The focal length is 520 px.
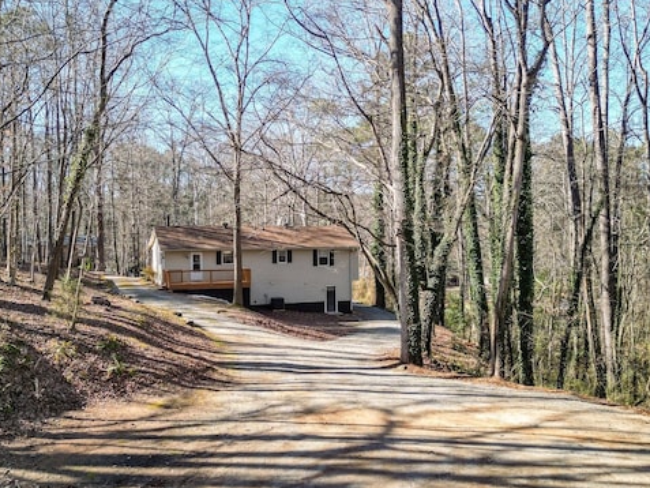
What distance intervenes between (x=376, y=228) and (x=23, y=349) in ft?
60.1

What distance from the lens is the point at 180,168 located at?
43.3 metres

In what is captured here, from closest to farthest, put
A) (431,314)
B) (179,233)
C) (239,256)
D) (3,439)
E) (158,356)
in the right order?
1. (3,439)
2. (158,356)
3. (431,314)
4. (239,256)
5. (179,233)

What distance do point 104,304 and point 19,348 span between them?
273 inches

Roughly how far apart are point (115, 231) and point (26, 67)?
36.8 meters

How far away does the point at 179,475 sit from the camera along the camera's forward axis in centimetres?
497

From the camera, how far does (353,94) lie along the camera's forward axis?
475 inches

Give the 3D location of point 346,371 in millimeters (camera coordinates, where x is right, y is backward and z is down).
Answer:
(453, -11075, 2684)

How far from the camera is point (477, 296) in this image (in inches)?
696

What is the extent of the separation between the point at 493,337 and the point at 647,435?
16.8ft

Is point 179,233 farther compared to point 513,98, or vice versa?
point 179,233

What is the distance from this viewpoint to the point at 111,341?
9.67 m

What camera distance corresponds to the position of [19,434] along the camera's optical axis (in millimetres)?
5672

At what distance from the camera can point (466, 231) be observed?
17359mm

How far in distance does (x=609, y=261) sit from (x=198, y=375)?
34.6 ft

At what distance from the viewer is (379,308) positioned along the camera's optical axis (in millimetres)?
29994

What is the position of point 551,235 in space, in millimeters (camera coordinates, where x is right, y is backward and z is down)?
(9243, -21864, -363)

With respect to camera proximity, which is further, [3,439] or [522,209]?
[522,209]

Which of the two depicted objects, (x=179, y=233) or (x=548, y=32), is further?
(x=179, y=233)

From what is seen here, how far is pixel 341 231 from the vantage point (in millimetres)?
29233

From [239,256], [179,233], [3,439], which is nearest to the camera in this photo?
[3,439]

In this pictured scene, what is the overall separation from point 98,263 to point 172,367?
31.4 meters

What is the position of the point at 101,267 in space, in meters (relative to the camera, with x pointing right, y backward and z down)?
(-16.16, -37.28, 1.72)
